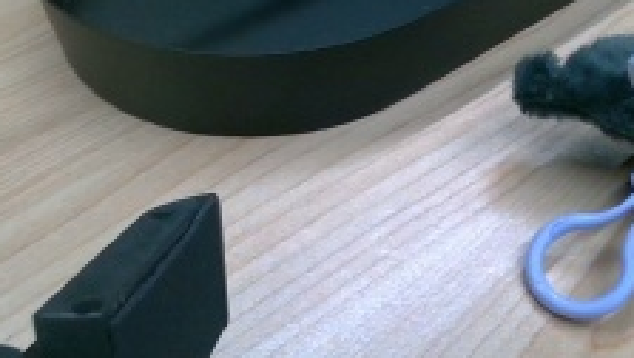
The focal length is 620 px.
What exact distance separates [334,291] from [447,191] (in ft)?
0.15

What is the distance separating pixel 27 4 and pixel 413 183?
0.17 m

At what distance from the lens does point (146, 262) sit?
0.255 ft

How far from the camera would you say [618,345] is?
0.457 ft

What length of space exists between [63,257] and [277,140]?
0.219 ft

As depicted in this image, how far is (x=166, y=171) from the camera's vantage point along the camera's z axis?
18.4 centimetres

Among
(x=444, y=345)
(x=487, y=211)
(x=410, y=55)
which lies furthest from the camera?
(x=410, y=55)

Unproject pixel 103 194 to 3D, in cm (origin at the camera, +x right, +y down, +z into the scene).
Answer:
(-5.9, 0.5, 18.0)

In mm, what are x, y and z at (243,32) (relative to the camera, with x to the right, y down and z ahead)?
(-25, -51, 223)

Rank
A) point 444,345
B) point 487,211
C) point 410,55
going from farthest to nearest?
1. point 410,55
2. point 487,211
3. point 444,345

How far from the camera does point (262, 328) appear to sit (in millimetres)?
149

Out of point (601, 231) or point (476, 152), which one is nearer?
point (601, 231)

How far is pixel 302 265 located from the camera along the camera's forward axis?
0.526 ft

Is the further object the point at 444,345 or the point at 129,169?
the point at 129,169

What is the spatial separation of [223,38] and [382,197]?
0.09 metres

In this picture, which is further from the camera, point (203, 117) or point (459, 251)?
point (203, 117)

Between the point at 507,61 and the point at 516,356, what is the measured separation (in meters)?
0.11

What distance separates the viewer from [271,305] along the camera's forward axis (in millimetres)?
153

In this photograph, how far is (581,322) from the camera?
0.14 meters

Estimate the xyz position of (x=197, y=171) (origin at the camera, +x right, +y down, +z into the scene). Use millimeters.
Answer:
(-34, -2, 184)

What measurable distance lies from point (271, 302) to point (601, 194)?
0.10m

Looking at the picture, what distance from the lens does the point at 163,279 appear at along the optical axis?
0.08m

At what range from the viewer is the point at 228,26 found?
0.739 feet
